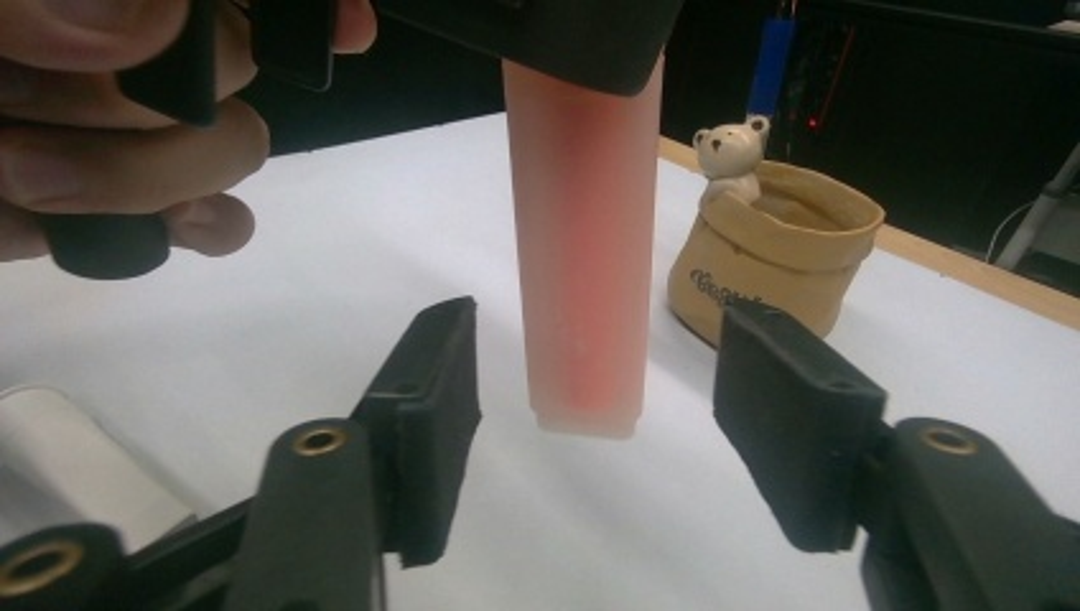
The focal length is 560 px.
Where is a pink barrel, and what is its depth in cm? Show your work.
Location: (582, 240)
Edges: (518, 250), (650, 250)
Span in the image = 650 − 518 = 132 px
True span ≈ 2.3 cm
Depth = focal length × true span / span in the image = 560 × 2.3 / 132 = 9.8 cm
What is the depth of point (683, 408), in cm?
24.4
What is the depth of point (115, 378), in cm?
23.0
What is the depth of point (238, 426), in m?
0.215
